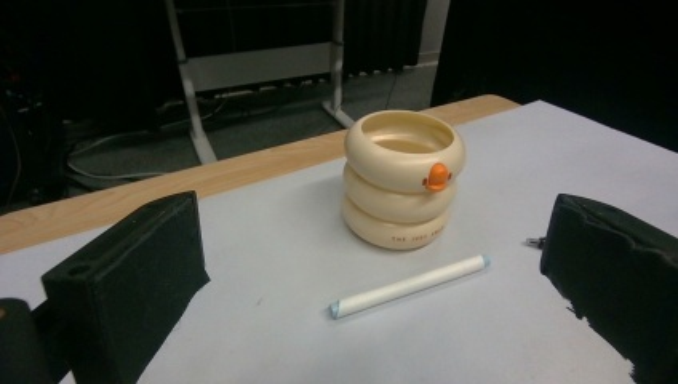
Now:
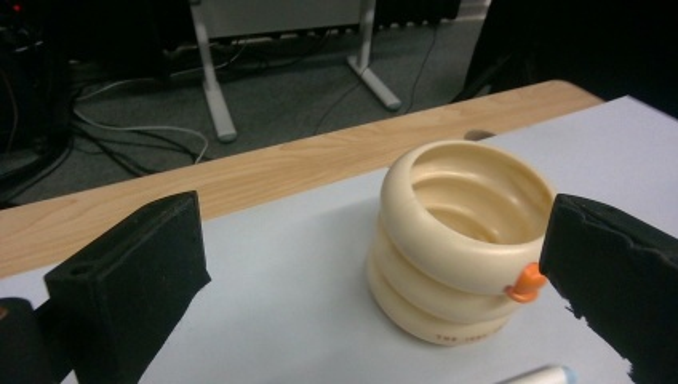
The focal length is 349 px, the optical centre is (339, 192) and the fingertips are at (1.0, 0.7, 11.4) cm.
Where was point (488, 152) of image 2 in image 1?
[416, 117]
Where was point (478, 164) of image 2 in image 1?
[410, 127]
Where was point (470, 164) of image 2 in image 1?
[405, 127]
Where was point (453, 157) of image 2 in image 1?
[393, 125]
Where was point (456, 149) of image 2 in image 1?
[394, 117]
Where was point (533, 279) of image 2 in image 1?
[438, 172]
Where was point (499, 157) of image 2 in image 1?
[423, 119]
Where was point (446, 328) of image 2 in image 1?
[399, 230]
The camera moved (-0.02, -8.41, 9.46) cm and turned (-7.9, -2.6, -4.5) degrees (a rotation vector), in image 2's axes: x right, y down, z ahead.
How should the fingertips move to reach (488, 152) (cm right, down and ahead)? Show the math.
Match in image 1: (416, 117)
Lens distortion: small
Without the rotation = (416, 117) rotated by (7.9, 2.6, 4.5) degrees = (444, 71)
Shift in y = 71 − 152 = -81 px
Pixels from centre = 71 − 192 = -121 px
Depth = (focal length × move down − pixels from centre × move ahead) ÷ shift = (349 × (-8.41) − (-121) × 9.46) ÷ (-81) = (-2935.09 − (-1144.66)) ÷ (-81) = -1790.43 ÷ (-81) = 22.1 cm
Right of the camera = (x − centre x) × depth ÷ focal length = (488 − 339) × 22.1 ÷ 349 = 9.4 cm
Down from the camera = (y − centre y) × depth ÷ focal length = (152 − 192) × 22.1 ÷ 349 = -2.5 cm
From the fingertips = (right, down, depth) − fingertips = (9.4, -2.5, 22.1) − (1.0, 0.7, 11.4) = (8.4, -3.2, 10.7) cm
Is that point where the fingertips would close? no
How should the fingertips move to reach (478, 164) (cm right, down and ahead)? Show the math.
Match in image 1: (410, 127)
Lens distortion: small
Without the rotation = (410, 127) rotated by (7.9, 2.6, 4.5) degrees = (437, 81)
Shift in y = 81 − 164 = -83 px
Pixels from centre = 81 − 192 = -111 px
Depth = (focal length × move down − pixels from centre × move ahead) ÷ shift = (349 × (-8.41) − (-111) × 9.46) ÷ (-83) = (-2935.09 − (-1050.06)) ÷ (-83) = -1885.03 ÷ (-83) = 22.7 cm
Right of the camera = (x − centre x) × depth ÷ focal length = (478 − 339) × 22.7 ÷ 349 = 9.0 cm
Down from the camera = (y − centre y) × depth ÷ focal length = (164 − 192) × 22.7 ÷ 349 = -1.8 cm
From the fingertips = (right, down, depth) − fingertips = (9.0, -1.8, 22.7) − (1.0, 0.7, 11.4) = (8.0, -2.5, 11.3) cm
Is that point where the fingertips would close? no
